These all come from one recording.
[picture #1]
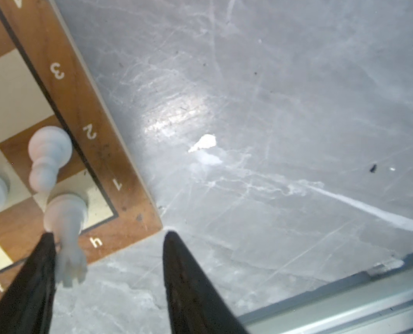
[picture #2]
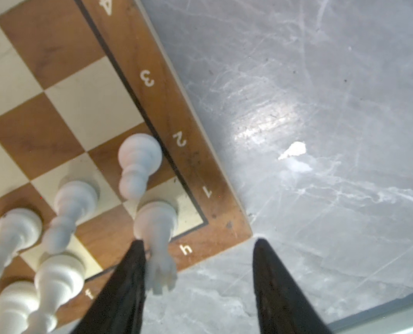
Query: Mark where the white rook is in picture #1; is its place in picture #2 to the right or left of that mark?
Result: right
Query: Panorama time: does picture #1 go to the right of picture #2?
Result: yes
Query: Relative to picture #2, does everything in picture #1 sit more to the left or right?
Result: left
